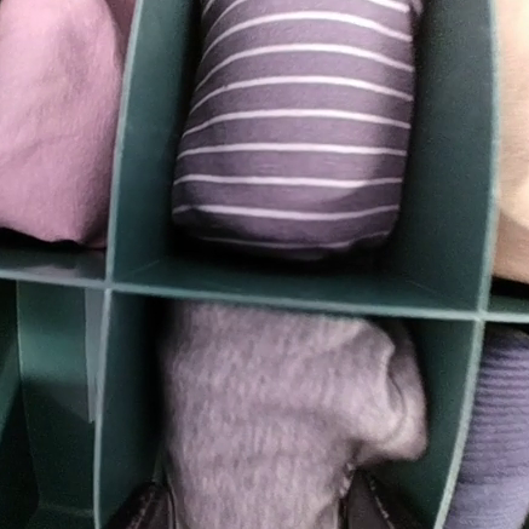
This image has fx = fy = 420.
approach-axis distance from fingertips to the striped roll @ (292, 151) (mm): 14
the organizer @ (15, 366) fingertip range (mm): 100
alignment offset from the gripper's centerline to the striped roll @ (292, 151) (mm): right by 5, up by 79
